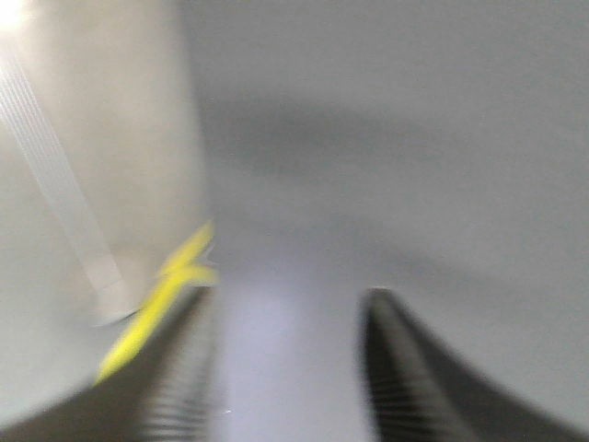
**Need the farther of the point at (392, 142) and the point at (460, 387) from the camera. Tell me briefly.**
The farther one is the point at (392, 142).

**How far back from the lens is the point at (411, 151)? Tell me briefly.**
That's 232 mm.

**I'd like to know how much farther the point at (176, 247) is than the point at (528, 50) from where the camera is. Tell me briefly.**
1202 mm.

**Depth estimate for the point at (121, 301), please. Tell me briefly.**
Its depth is about 1222 mm.

